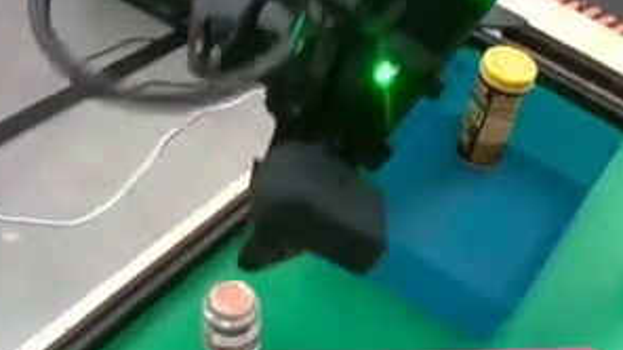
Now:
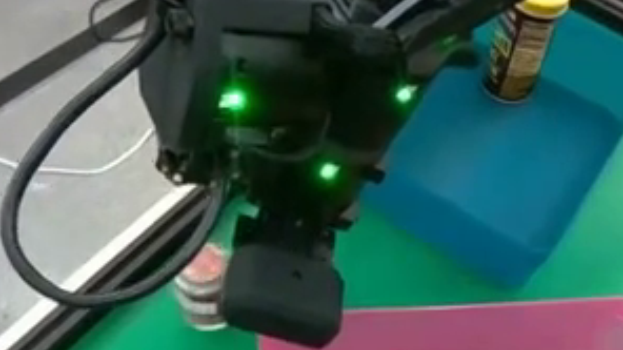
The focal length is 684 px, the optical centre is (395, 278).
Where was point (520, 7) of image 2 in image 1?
[490, 81]
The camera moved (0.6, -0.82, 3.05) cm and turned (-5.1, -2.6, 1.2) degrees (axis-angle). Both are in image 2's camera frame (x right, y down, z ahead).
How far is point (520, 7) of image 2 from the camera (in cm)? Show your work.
Match in image 1: (490, 81)
Lens distortion: small
Without the rotation = (490, 81) rotated by (5.1, 2.6, -1.2) degrees = (520, 9)
Shift in y = 9 - 7 = 2 px, too small to triangulate
Depth: about 54.9 cm
